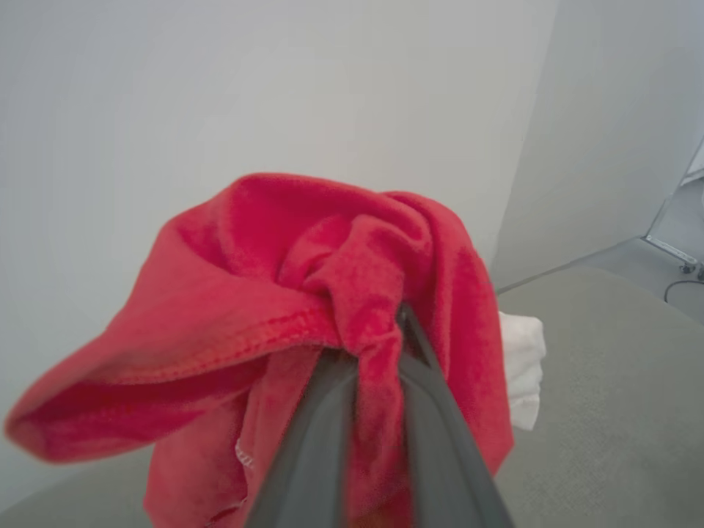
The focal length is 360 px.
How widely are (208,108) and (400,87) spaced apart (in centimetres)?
24.9

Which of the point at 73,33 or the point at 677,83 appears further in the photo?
the point at 677,83

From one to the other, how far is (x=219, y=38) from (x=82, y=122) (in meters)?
0.154

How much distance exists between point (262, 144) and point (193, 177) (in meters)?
0.089

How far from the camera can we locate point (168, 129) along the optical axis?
0.387m

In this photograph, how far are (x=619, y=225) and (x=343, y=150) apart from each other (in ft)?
3.308

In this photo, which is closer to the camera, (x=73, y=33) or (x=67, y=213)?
(x=73, y=33)

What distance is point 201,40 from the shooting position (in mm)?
353

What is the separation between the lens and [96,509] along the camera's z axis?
0.384 m

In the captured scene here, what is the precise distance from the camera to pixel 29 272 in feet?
1.331

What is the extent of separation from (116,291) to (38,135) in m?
0.195

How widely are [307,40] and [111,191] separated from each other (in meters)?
0.268

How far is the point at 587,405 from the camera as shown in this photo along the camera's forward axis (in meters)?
0.438

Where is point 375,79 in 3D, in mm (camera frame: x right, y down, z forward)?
(31, -240, 459)

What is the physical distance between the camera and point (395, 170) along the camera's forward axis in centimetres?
55.8

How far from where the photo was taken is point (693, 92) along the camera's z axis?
81.7 centimetres

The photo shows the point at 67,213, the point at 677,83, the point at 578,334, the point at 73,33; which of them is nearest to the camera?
the point at 73,33

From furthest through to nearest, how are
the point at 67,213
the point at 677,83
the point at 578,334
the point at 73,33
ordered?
the point at 677,83 → the point at 578,334 → the point at 67,213 → the point at 73,33

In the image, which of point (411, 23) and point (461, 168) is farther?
point (461, 168)

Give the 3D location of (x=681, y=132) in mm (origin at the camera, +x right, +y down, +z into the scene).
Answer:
(919, -368, 894)

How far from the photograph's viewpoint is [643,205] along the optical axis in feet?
3.407

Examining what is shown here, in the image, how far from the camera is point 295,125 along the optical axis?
0.446 metres

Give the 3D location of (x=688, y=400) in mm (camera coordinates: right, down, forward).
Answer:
(455, 187, 441)
